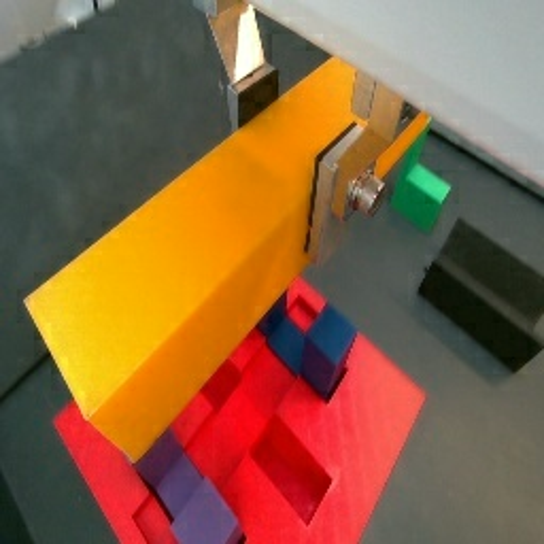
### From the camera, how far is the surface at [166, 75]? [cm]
around 42.5 centimetres

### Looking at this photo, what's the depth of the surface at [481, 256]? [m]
around 0.403 metres

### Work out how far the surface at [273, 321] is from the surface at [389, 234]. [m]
around 0.221 metres

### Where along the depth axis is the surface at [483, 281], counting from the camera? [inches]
around 15.9 inches

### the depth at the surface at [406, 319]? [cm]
around 39.0 centimetres

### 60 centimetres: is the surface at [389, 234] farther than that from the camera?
no

